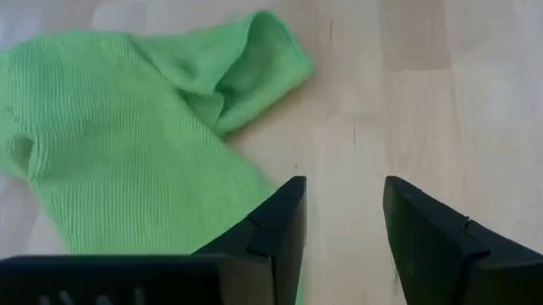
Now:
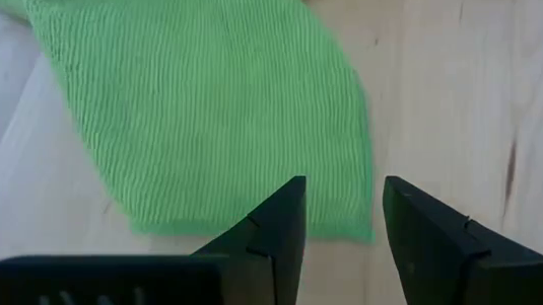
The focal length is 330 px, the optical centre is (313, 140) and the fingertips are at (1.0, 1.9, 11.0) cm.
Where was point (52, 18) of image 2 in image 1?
[53, 195]
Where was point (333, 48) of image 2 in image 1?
[261, 179]
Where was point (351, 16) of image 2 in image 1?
[274, 150]
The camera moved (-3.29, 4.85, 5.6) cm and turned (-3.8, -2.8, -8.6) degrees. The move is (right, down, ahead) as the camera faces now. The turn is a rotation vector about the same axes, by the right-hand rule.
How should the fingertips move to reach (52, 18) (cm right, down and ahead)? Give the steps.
In image 1: (53, 195)
Lens distortion: small
Corrected for the turn = (53, 195) rotated by (3.8, 2.8, 8.6) degrees = (76, 135)
Shift in y = 135 − 18 = 117 px
Pixels from centre = 135 − 140 = -5 px
Depth = (focal length × move down − pixels from centre × move ahead) ÷ shift = (330 × 4.85 − (-5) × 5.6) ÷ 117 = (1600.5 − (-28)) ÷ 117 = 1628.5 ÷ 117 = 13.9 cm
Right of the camera ≈ -11.2 cm
Down from the camera ≈ -5.2 cm
From the fingertips = (right, down, depth) − fingertips = (-11.2, -5.2, 13.9) − (1.0, 1.9, 11.0) = (-12.2, -7.1, 2.9) cm
Between the fingers? no
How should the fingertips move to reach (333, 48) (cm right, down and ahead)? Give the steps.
In image 1: (261, 179)
Lens distortion: small
Corrected for the turn = (261, 179) rotated by (3.8, 2.8, 8.6) degrees = (274, 150)
Shift in y = 150 − 48 = 102 px
Pixels from centre = 150 − 140 = 10 px
Depth = (focal length × move down − pixels from centre × move ahead) ÷ shift = (330 × 4.85 − 10 × 5.6) ÷ 102 = (1600.5 − 56) ÷ 102 = 1544.5 ÷ 102 = 15.1 cm
Right of the camera = (x − centre x) × depth ÷ focal length = (333 − 313) × 15.1 ÷ 330 = 0.9 cm
Down from the camera = (y − centre y) × depth ÷ focal length = (48 − 140) × 15.1 ÷ 330 = -4.2 cm
From the fingertips = (right, down, depth) − fingertips = (0.9, -4.2, 15.1) − (1.0, 1.9, 11.0) = (-0.1, -6.1, 4.1) cm
Between the fingers? no
